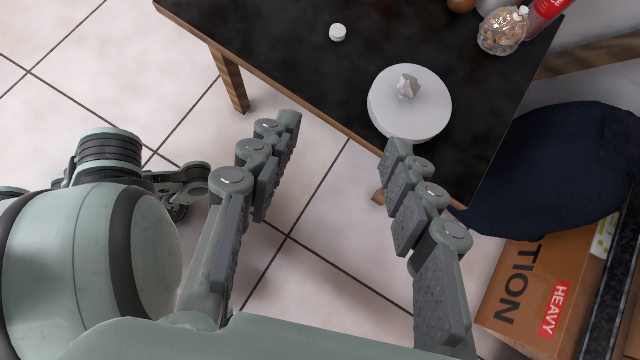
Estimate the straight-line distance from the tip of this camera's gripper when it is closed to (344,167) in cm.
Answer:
67.1

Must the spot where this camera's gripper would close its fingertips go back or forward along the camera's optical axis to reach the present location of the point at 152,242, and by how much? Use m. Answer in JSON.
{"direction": "forward", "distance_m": 0.235}

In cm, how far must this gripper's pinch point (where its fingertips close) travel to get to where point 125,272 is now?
34.4

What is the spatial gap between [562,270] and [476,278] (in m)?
0.216

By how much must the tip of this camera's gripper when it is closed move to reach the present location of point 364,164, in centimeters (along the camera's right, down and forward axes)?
(12.3, -3.3, 67.6)

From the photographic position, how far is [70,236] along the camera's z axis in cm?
33.4

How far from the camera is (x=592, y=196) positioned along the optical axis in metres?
0.458

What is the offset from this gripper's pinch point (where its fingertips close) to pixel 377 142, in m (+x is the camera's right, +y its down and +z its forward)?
(0.078, -0.045, 0.277)

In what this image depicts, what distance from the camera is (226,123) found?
81.2 cm

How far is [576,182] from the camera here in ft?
1.521

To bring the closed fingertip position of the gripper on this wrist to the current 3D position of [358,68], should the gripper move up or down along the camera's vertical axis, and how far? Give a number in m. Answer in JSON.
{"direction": "up", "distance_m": 0.171}

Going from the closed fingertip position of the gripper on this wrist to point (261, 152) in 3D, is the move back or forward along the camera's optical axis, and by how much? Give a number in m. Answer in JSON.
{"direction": "back", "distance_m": 0.039}

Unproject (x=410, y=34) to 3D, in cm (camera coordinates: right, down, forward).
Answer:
(15.8, -25.4, 47.9)

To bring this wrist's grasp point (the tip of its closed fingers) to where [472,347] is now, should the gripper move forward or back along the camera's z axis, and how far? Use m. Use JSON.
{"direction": "back", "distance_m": 0.079}

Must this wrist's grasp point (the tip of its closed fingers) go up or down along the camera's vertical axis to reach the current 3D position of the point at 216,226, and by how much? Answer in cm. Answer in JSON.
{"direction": "down", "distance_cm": 2.6}

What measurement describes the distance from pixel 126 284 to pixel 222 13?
0.425m

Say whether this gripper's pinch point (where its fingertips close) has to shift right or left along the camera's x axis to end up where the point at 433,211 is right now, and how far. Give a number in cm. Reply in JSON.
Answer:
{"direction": "right", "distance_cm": 3.3}

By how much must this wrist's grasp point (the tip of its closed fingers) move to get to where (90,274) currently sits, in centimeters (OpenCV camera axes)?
(-28.5, 12.6, 17.9)

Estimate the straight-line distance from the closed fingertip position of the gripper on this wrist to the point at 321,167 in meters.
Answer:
0.661

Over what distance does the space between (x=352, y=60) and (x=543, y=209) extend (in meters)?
0.454
